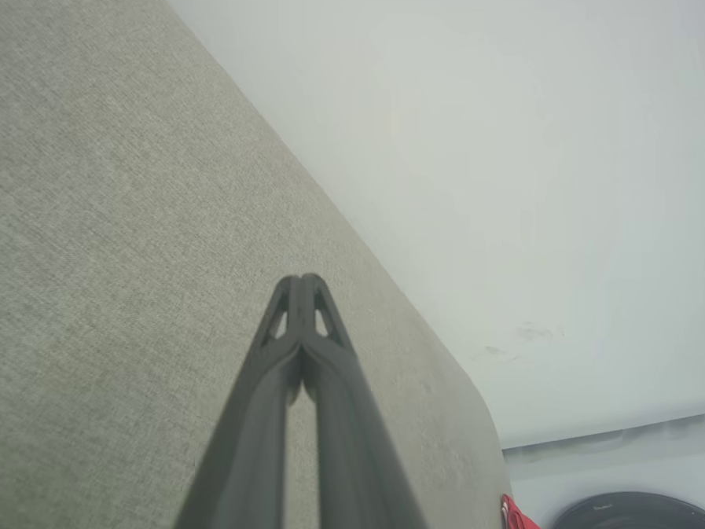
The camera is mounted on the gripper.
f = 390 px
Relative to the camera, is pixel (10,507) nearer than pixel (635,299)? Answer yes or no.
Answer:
yes
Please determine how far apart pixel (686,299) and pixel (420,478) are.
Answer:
Pixel (686,299) and pixel (420,478) are 78.9cm apart.
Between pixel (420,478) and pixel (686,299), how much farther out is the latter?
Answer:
Behind pixel (420,478), at a greater camera distance, sits pixel (686,299), by 47.1cm.
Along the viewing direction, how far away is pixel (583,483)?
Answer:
The camera sees pixel (583,483) at a depth of 107.3cm.
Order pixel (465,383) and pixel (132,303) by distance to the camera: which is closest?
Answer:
In the depth comparison of pixel (465,383) and pixel (132,303), the closer one is pixel (132,303).
